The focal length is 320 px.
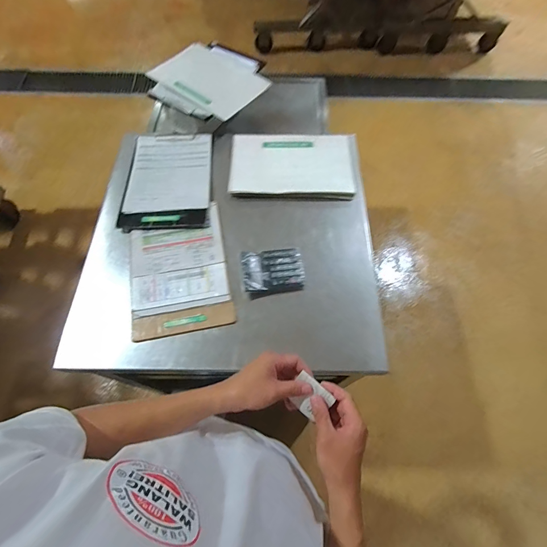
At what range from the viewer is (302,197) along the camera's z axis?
859 millimetres

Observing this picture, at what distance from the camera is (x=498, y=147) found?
7.239 feet

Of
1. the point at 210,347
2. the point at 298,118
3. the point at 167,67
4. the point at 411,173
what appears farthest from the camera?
the point at 411,173

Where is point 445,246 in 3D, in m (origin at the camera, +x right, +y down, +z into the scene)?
(0.986, -0.155, 1.818)

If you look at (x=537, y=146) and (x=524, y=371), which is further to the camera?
(x=537, y=146)

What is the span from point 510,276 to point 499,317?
0.245m

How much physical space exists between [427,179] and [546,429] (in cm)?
151.5

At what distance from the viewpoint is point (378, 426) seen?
4.572 feet

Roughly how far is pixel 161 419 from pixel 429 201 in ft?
6.819

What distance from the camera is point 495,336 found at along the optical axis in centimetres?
156.1

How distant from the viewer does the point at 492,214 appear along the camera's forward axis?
1948mm

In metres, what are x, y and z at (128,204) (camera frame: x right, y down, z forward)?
(-0.377, -0.179, 0.823)

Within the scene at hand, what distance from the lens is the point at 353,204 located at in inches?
32.79

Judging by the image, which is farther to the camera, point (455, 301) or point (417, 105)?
point (417, 105)

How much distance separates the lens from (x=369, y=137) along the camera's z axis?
7.362 ft

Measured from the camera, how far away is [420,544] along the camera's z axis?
1.245 m

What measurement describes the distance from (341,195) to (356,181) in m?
0.067

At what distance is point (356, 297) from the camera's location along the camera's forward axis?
722mm

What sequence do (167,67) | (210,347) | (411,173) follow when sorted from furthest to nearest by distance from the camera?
(411,173)
(167,67)
(210,347)

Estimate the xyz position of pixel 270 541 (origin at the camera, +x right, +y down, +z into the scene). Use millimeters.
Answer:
(-3, 267, 316)

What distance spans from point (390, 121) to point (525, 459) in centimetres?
212.1

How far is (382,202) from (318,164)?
1.276 meters

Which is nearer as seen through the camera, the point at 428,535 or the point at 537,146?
the point at 428,535
